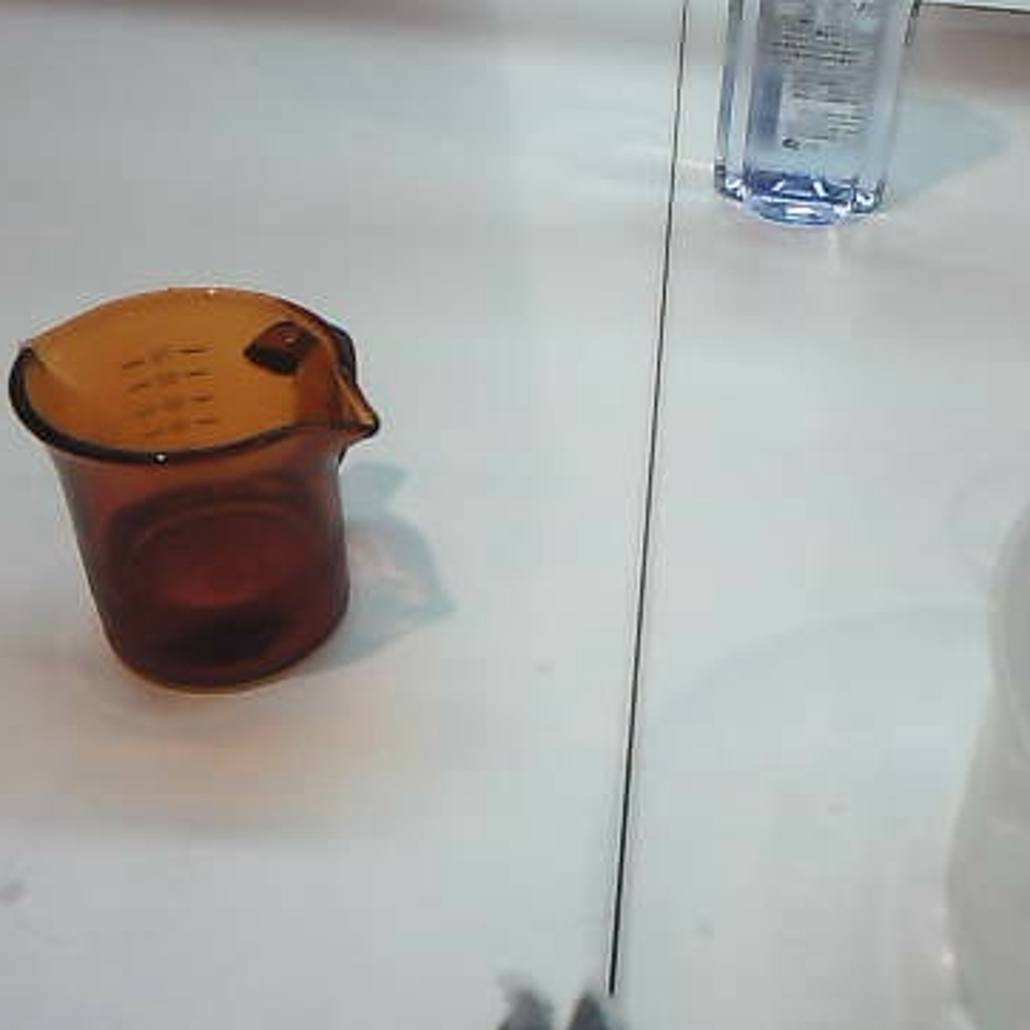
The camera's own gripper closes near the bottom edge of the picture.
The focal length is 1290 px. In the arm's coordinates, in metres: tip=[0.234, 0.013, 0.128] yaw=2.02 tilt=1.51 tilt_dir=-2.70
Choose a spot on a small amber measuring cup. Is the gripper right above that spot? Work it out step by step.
Small amber measuring cup: at (197, 413)
Going straight down, the gripper lands: below the image
Error right in the image ~ -0.092 m
Error up in the image ~ 0.177 m
Image right, in the arm's axes = (cos(yaw), sin(yaw)) = (cos(2.02), sin(2.02)) = (-0.434, 0.901)
Image up, in the arm's axes = (-sin(yaw), cos(yaw)) = (-0.901, -0.434)
Move = error right * image right + error up * image up = -0.092 * (-0.434, 0.901) + 0.177 * (-0.901, -0.434) = (-0.120, -0.160) m
Target = tip + move = (0.234, 0.013) + (-0.120, -0.160) = (0.114, -0.147) m
Distance to move = sqrt((-0.120)**2 + (-0.160)**2) = 0.200 m
Lined up (within 0.02 m)? 0.200 >= 0.02, so no
